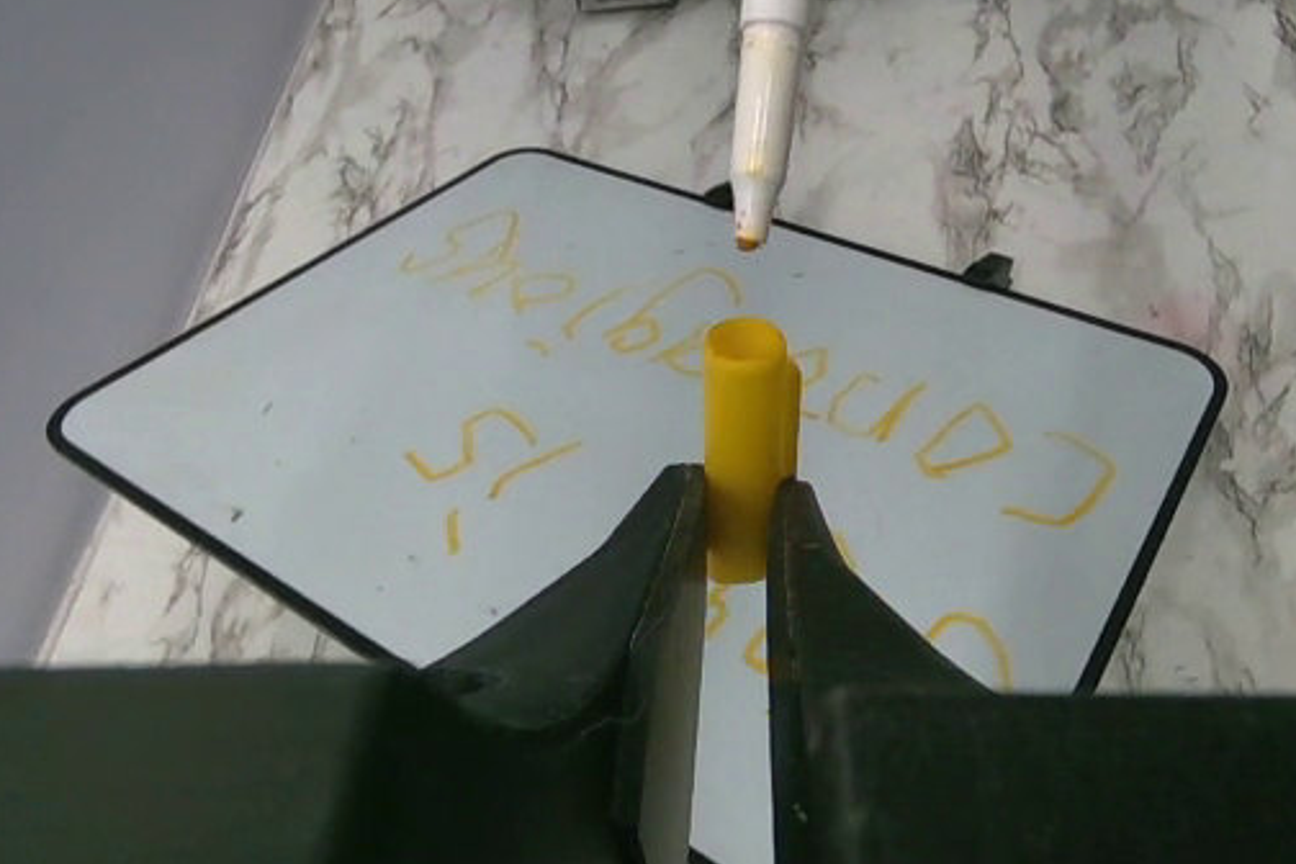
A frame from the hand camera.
> Camera-to-board range? Roughly is fine.
41 centimetres.
> What's the distance from my viewpoint to the yellow marker cap? Roughly is fine.
13 centimetres.
